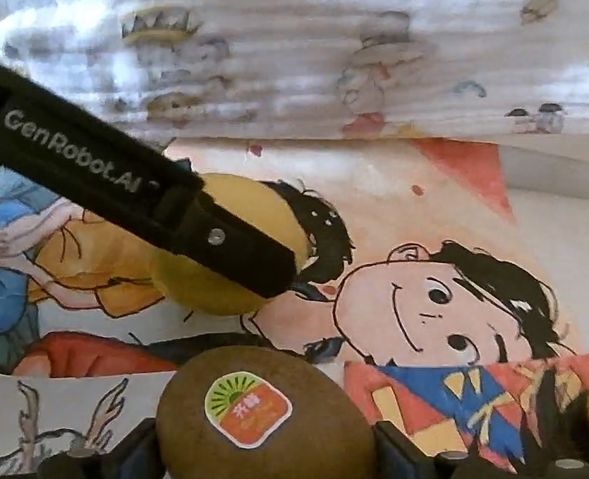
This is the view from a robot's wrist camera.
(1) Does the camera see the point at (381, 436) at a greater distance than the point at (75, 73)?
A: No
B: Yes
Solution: A
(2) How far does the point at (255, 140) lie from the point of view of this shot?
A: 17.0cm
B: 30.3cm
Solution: B
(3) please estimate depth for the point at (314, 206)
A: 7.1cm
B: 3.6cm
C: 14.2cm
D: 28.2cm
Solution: D
